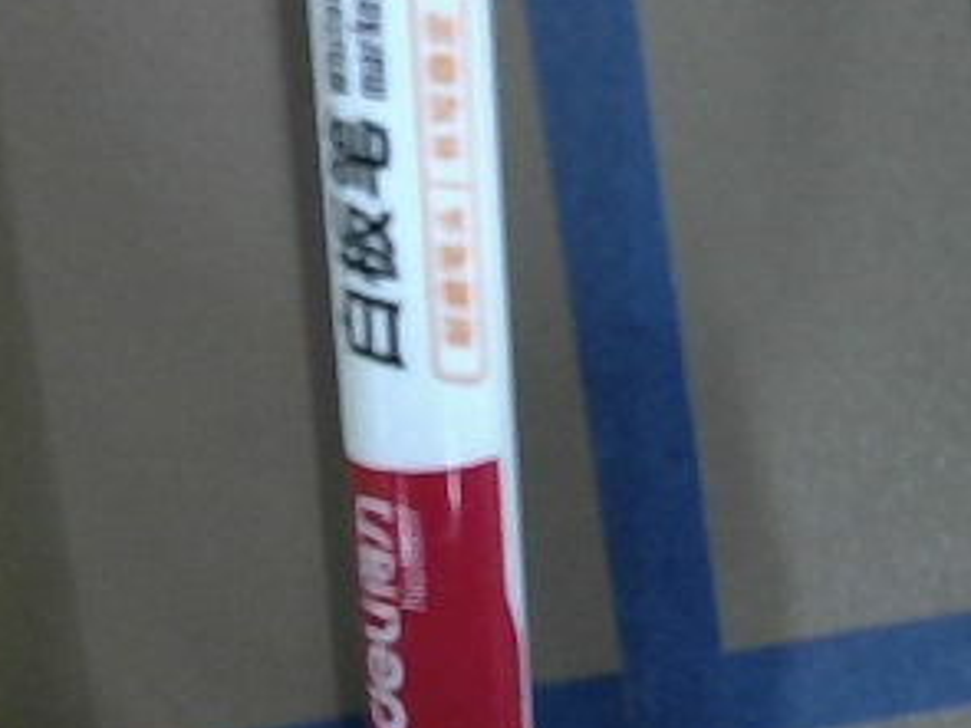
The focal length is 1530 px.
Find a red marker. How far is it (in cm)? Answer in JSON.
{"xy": [403, 258], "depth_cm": 12.7}
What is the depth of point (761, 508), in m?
0.150
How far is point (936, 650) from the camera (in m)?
0.154
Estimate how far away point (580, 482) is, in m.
0.148
